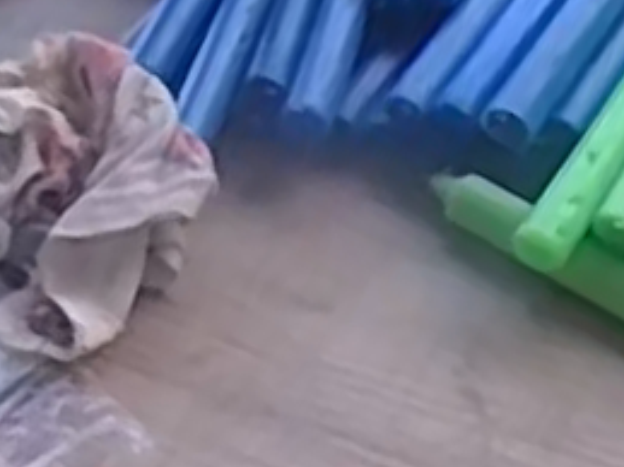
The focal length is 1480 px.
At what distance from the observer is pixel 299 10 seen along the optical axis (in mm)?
589

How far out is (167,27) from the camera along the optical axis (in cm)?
59.2

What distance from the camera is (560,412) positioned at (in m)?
0.48

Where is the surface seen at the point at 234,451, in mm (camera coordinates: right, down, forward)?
(-25, 71, 489)

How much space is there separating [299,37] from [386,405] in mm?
164

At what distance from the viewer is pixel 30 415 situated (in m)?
0.50

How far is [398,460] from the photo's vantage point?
477mm

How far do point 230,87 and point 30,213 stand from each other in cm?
8.9

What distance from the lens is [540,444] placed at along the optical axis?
0.47 metres

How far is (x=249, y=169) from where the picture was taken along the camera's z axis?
1.838 feet

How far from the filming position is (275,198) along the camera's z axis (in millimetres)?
556

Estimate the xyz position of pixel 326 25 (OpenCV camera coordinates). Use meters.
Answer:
(0.006, -0.082, 0.584)

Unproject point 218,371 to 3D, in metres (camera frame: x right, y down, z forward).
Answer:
(-0.031, 0.047, 0.512)

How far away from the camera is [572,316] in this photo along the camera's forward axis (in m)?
0.50
